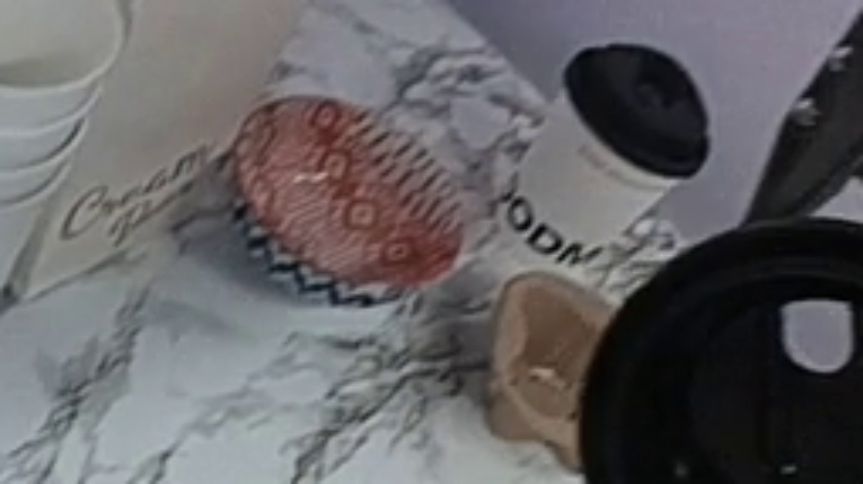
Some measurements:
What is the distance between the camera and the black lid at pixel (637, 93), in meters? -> 0.574
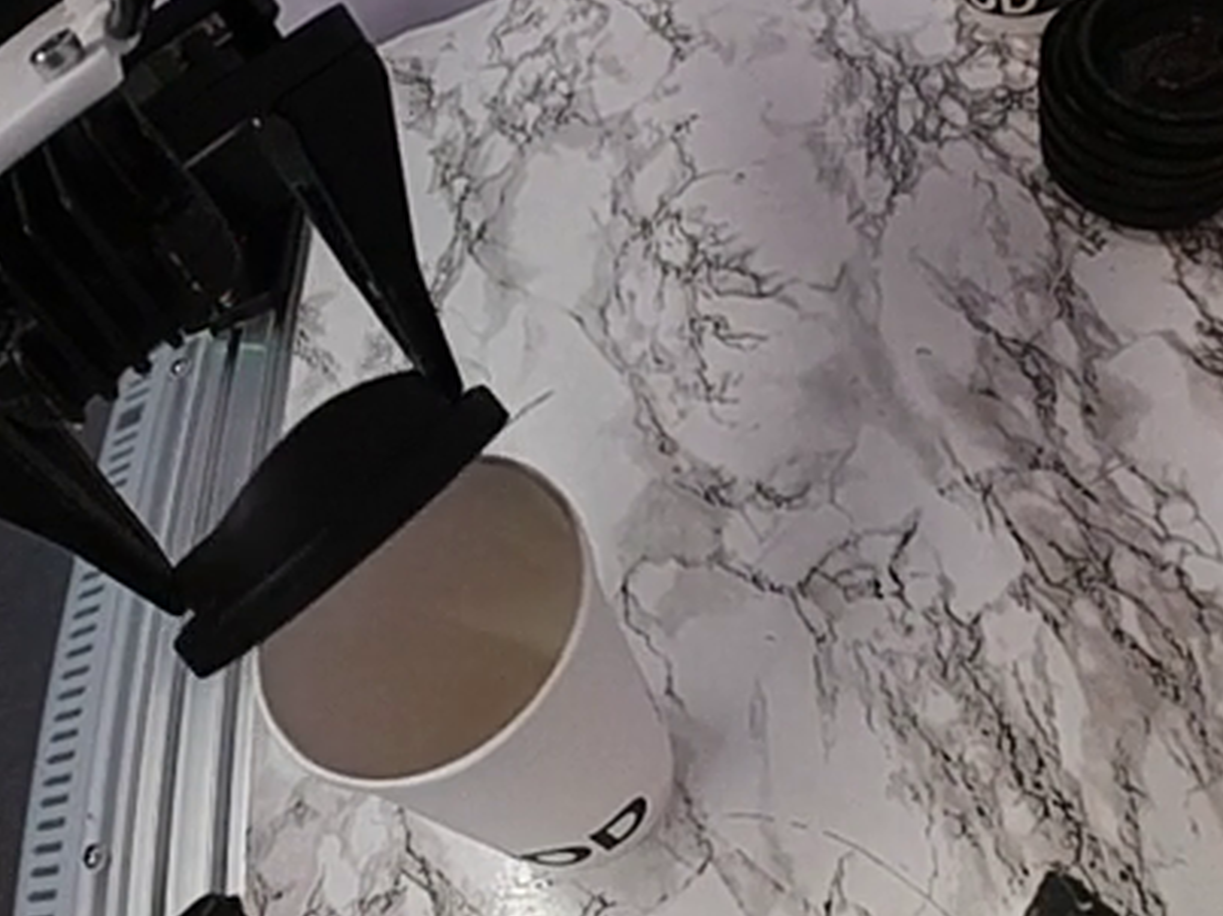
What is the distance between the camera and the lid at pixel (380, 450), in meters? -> 0.192
